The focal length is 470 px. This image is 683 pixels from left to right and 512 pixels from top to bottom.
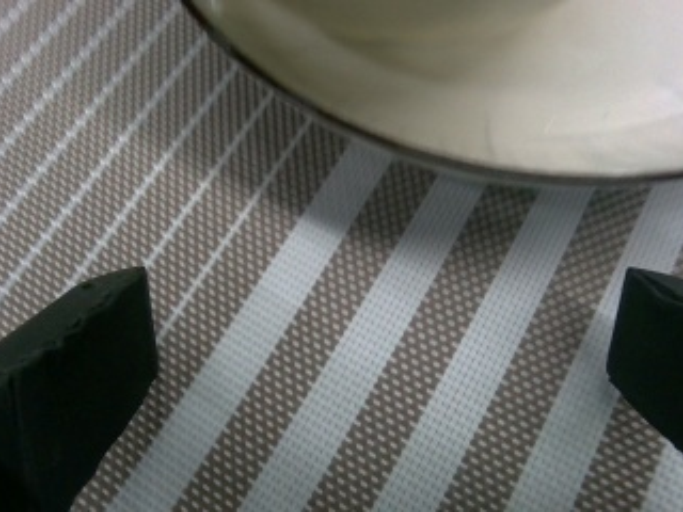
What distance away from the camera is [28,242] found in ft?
0.357

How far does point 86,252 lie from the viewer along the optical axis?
108 millimetres

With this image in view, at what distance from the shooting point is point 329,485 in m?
0.093

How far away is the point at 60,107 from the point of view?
0.118 m

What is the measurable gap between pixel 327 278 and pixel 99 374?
0.051 meters

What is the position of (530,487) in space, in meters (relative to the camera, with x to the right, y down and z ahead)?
(0.038, 0.046, 0.092)

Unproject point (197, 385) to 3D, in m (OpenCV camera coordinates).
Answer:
(-0.031, 0.028, 0.099)

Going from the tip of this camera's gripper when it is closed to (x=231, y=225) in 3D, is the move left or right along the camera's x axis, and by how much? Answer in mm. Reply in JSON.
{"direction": "left", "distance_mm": 34}

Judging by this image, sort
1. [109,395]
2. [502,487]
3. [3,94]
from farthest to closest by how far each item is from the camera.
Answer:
[3,94] > [502,487] > [109,395]

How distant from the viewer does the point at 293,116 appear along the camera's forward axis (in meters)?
0.116

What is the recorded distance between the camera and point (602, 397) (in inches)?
3.82

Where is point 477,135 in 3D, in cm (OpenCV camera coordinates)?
(3.0, -2.6, 10.1)

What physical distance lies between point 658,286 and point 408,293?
47 mm

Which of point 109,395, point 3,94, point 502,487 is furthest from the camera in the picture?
point 3,94

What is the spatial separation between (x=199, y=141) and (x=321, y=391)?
0.067m

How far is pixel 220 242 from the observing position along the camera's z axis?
10.8 centimetres

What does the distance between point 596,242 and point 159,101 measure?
0.368 feet

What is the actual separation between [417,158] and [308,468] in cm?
6.5

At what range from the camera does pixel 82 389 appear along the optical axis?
0.065 meters

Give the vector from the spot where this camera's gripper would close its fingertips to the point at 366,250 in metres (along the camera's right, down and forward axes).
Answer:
(-0.002, -0.007, -0.006)

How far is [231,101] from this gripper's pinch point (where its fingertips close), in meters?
0.058

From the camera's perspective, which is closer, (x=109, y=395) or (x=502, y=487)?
(x=109, y=395)

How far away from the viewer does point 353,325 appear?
0.335ft

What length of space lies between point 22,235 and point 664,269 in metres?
0.149

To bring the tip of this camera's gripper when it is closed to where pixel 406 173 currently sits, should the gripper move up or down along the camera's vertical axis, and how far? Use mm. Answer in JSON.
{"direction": "up", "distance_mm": 26}

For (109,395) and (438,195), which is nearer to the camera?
(109,395)

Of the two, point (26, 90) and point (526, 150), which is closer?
point (526, 150)
